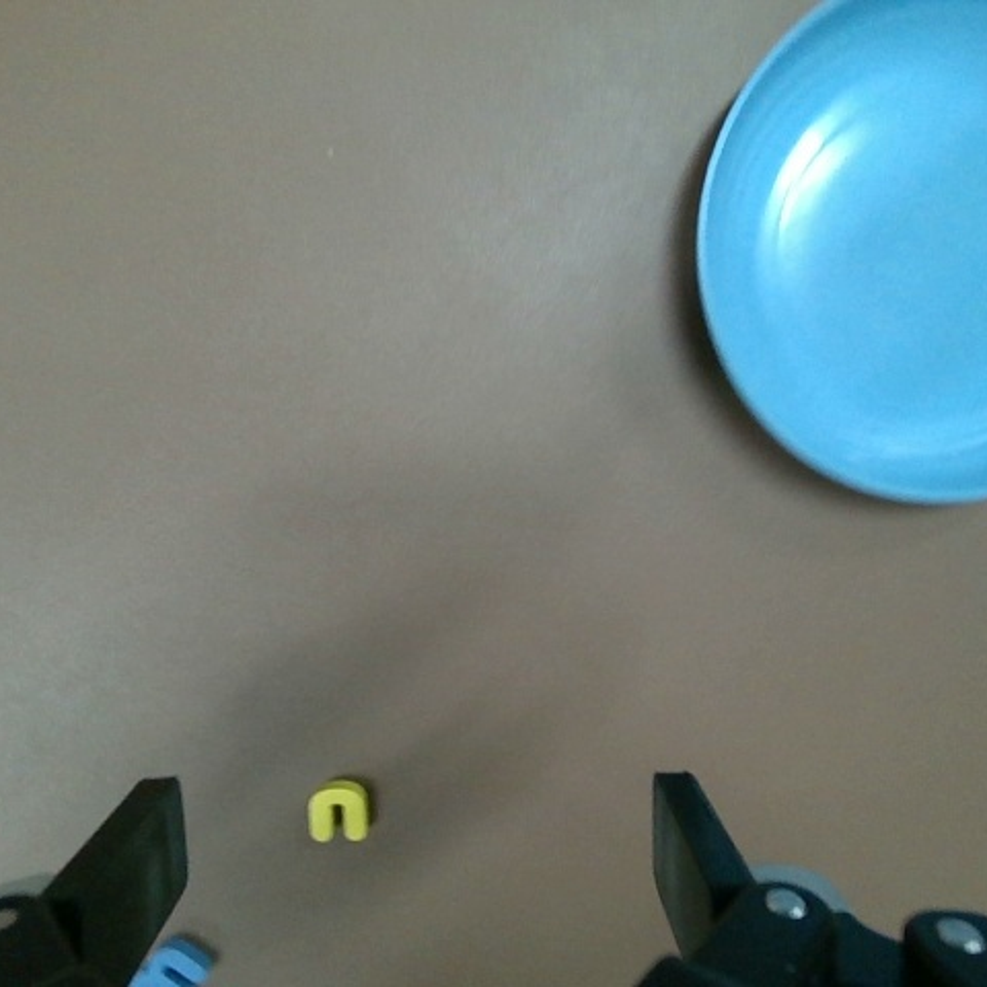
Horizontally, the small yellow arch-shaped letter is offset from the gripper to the left.
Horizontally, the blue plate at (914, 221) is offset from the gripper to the right.
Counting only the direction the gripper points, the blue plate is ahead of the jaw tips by 165 millimetres.
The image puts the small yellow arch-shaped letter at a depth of 332 millimetres.
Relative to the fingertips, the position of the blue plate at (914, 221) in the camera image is higher.
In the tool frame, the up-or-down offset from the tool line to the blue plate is 150 millimetres up.
